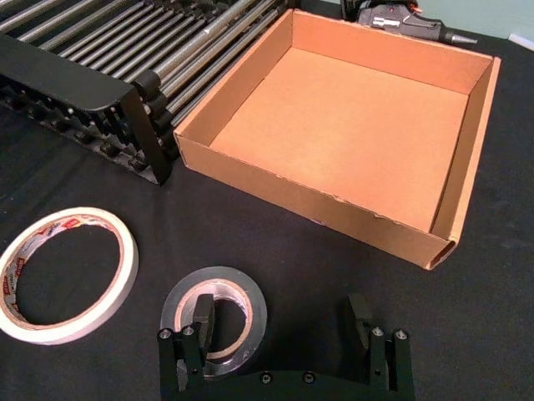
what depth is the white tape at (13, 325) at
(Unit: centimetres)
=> Somewhere near 19.6 centimetres.
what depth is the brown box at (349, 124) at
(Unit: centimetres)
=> Somewhere near 29.4 centimetres.
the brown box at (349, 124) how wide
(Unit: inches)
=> 8.0 inches or so.
